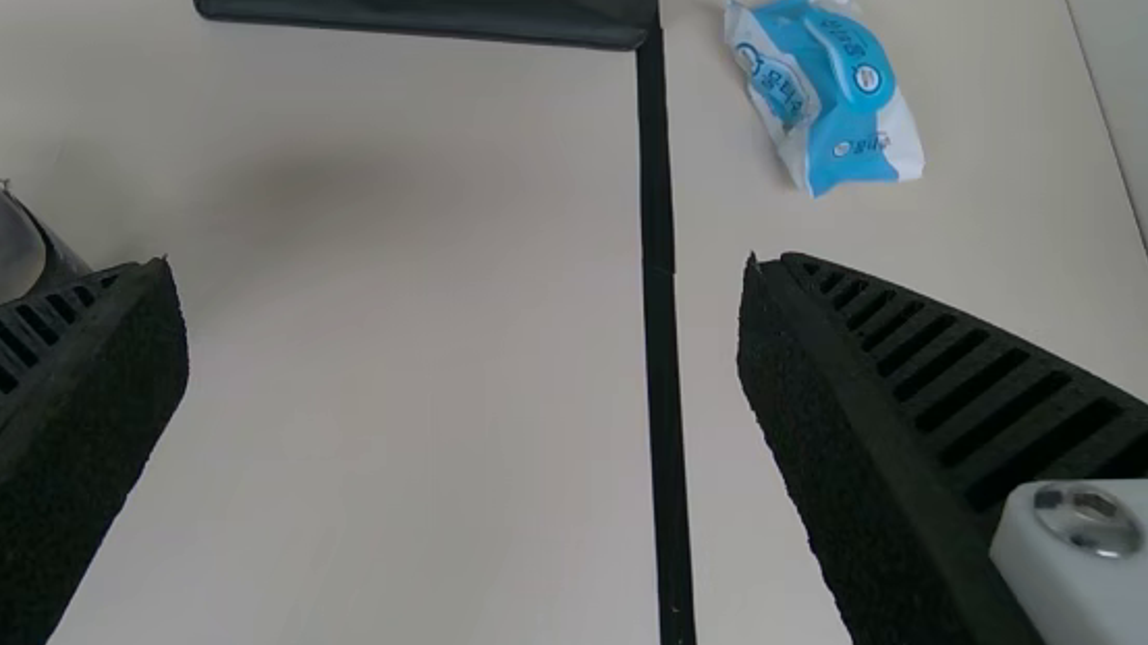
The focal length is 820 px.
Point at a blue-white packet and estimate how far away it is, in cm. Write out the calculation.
Position in the image: (825, 94)
Edges: (763, 115), (887, 62)
Span in pixels = √((887 − 763)² + (115 − 62)²) = 135 px
True span ≈ 7.9 cm
Depth = focal length × true span / span in pixels = 820 × 7.9 / 135 = 48.0 cm
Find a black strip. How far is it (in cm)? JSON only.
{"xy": [654, 154], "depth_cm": 50.5}
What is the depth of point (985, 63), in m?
0.557
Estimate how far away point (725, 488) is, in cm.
42.2
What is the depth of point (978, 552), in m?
0.064
